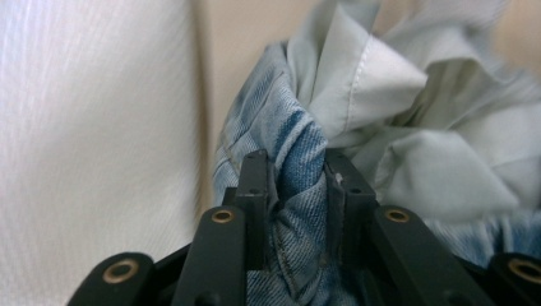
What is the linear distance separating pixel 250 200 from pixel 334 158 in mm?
35

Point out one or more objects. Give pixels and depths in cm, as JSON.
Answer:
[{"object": "denim", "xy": [292, 137], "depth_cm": 8.9}]

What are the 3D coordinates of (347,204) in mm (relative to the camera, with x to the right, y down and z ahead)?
(20, 14, 73)

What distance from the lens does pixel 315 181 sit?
0.284 ft

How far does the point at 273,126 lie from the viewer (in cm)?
9.5

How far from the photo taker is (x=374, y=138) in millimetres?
130

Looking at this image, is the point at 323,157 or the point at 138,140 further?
the point at 138,140

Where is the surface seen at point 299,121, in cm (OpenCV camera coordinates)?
(0.9, -1.0, 8.9)

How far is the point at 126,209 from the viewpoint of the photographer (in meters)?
0.176

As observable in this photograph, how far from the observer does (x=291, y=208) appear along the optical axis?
0.085 meters

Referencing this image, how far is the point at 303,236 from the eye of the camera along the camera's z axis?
3.23 inches

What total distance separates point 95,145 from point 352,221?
0.585ft

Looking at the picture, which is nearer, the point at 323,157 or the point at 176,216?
the point at 323,157

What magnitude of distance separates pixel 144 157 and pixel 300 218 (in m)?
0.142

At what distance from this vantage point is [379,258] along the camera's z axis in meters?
0.061

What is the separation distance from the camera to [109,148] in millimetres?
185

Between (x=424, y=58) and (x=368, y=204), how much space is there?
0.105 metres

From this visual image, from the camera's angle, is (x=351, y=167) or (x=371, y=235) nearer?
(x=371, y=235)
